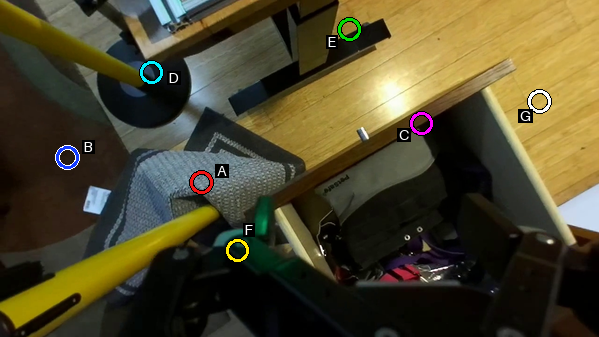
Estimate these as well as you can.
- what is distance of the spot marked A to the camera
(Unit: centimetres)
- 113 cm
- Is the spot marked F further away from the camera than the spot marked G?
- no
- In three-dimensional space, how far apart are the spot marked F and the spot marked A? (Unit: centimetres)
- 106 cm
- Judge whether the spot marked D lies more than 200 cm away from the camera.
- no
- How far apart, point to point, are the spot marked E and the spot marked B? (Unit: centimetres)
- 123 cm
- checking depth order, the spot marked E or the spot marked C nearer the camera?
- the spot marked C
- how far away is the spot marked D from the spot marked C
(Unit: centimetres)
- 123 cm
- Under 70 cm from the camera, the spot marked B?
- no
